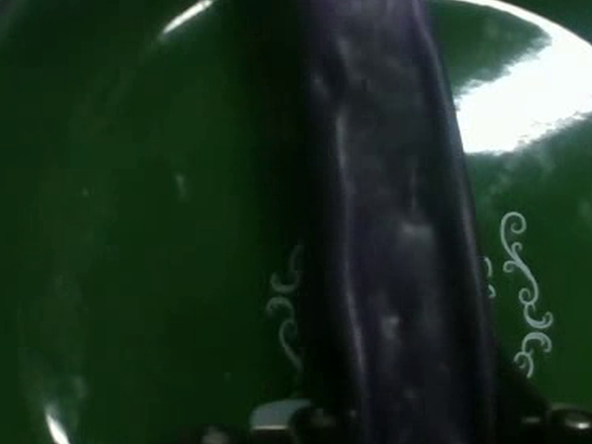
Depth estimate for the green plate at (x=56, y=317), please. (in millimeters) Number only. Answer: 216
Tell me how far into the scene the surface at (x=3, y=190) sits, measured from the camera. (in millimeters) Number only. Answer: 213
The surface at (x=245, y=411) is how far from the camera in millimeters? Number only. Answer: 217
How far away from the viewer does the surface at (x=32, y=2) sit in millimeters? Number only. Answer: 214
Quick one: depth of the surface at (x=74, y=148) in millimeters? Number only. Answer: 224
Give me the range from the camera to the surface at (x=225, y=35). (in millimeters) Number only. Answer: 237
Give me the range from the camera to the surface at (x=215, y=336). (in millimeters) Number only. Answer: 221
